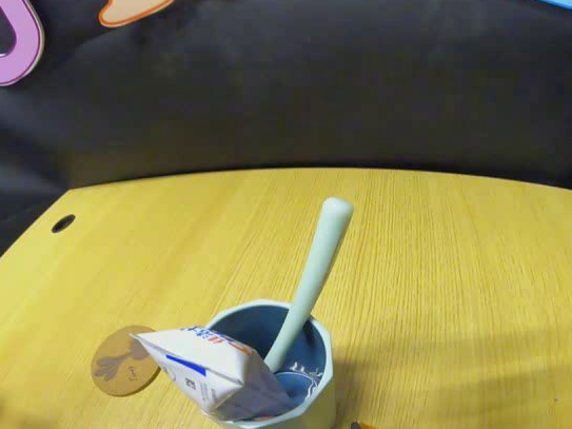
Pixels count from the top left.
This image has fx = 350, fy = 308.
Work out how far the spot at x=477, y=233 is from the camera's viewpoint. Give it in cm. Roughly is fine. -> 32 centimetres
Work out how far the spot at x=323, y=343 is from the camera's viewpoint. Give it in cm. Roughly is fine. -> 16 centimetres
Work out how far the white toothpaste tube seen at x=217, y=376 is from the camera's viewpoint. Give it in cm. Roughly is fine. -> 9 centimetres
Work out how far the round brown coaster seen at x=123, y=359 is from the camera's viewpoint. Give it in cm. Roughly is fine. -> 27 centimetres
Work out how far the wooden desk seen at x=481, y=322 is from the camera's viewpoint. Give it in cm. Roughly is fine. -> 23 centimetres
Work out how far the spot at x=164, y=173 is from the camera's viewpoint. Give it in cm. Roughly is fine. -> 59 centimetres
